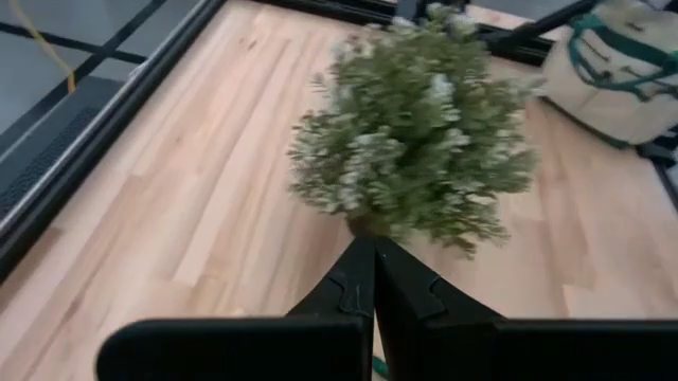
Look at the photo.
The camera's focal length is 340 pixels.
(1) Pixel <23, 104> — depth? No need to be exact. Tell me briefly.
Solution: Close to 1480 mm.
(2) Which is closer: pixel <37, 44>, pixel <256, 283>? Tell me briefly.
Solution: pixel <256, 283>
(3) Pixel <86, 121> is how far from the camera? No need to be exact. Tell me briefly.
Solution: That's 608 mm.
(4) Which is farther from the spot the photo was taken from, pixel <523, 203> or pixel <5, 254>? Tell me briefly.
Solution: pixel <523, 203>
